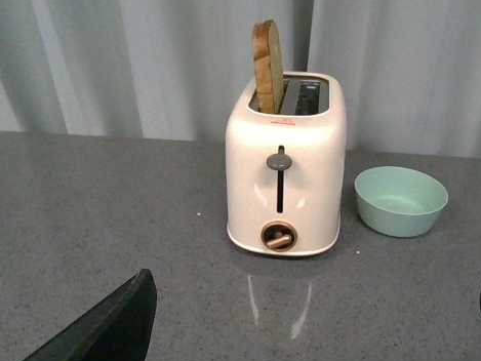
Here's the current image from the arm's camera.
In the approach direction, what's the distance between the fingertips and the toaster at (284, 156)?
In the pointing direction, the distance still to close between the jaws and the toaster at (284, 156) is 27.8 cm.
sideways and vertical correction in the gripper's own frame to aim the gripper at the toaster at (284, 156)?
The alignment correction needed for the toaster at (284, 156) in the gripper's own frame is 0.3 cm to the left and 8.7 cm down.
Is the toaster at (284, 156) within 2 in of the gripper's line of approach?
Nope.
